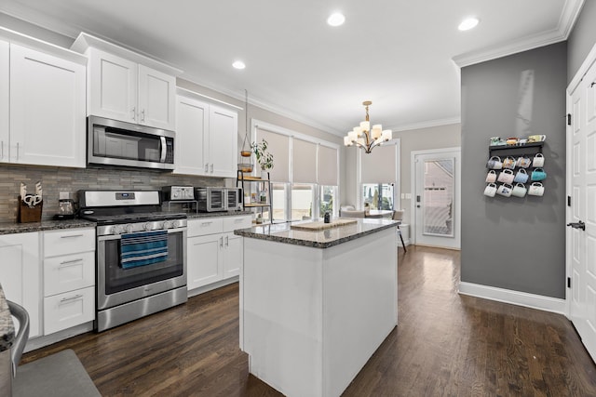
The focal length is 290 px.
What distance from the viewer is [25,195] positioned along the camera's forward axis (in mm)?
2455

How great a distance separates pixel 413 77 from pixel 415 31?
3.88 ft

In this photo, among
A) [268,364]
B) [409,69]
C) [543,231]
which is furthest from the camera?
[409,69]

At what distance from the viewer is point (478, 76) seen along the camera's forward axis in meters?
3.30

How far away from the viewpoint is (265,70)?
147 inches

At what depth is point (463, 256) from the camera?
3.37 metres

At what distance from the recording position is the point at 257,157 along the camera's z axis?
454cm

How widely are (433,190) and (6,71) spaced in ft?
21.7

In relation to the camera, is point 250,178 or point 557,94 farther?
point 250,178

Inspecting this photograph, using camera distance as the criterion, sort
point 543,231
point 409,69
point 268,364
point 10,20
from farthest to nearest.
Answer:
point 409,69 > point 543,231 > point 10,20 > point 268,364

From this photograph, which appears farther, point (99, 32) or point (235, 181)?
point (235, 181)

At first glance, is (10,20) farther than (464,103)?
No

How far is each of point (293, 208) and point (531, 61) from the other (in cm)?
399

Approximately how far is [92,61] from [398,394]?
353 centimetres

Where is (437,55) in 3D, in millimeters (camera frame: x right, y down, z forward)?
(1602, -1650, 3330)

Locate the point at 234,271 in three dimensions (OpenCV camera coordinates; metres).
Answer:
(-0.81, 0.93, 3.66)

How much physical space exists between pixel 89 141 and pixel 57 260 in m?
1.06

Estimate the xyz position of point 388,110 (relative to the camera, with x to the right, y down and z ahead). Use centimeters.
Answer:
(172, -168, 548)

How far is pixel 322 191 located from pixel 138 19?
15.2 feet

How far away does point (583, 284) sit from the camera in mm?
2285

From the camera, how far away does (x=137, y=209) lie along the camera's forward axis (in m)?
3.21

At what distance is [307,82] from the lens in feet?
13.6

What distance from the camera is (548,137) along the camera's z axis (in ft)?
9.41
